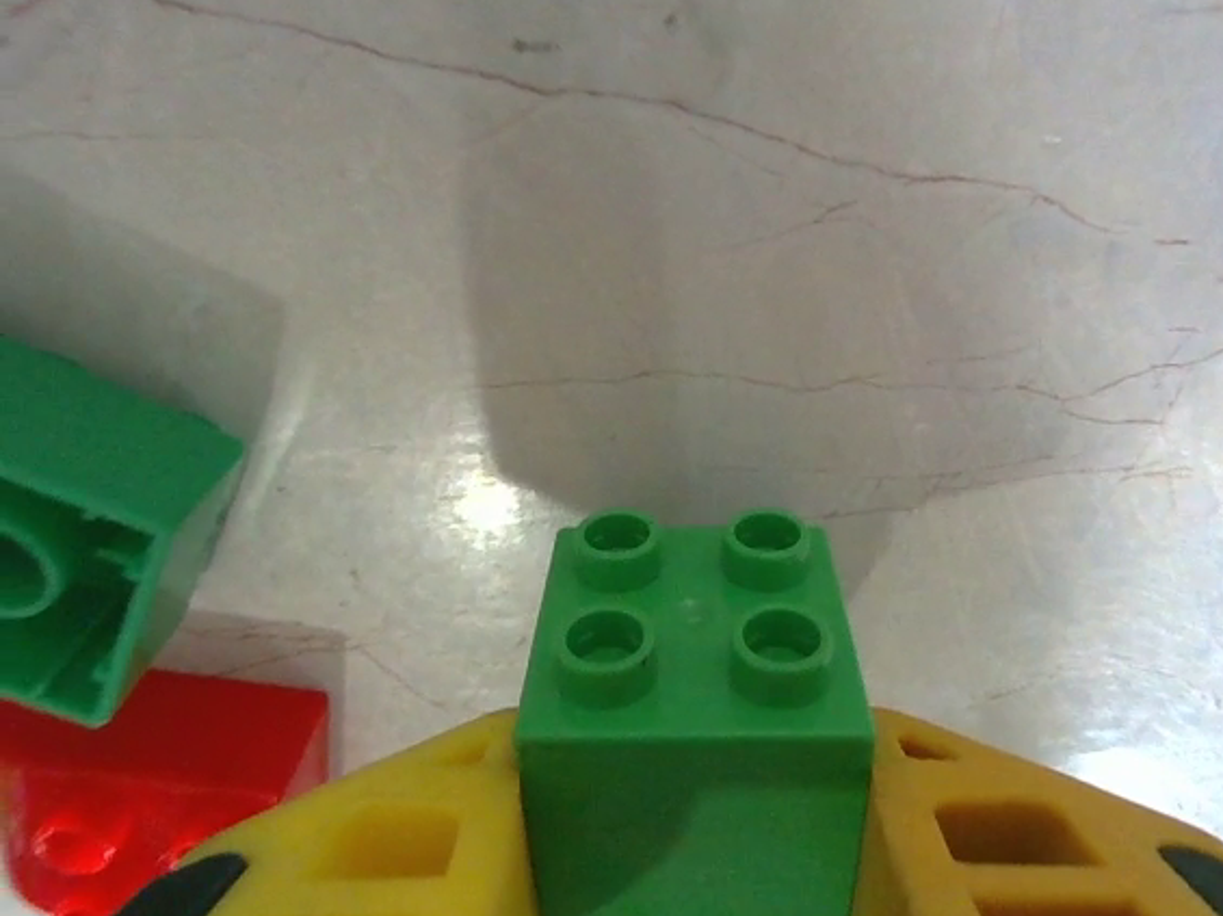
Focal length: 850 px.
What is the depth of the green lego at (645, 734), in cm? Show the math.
Real span ~ 3.1 cm
Endpoints: (516, 734), (873, 734)
Span in the image = 873 - 516 = 357 px
Distance = focal length * real span / span in the image = 850 * 3.1 / 357 = 7.4 cm
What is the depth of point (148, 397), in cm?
10.3
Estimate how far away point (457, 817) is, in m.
0.069
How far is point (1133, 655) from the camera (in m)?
0.127
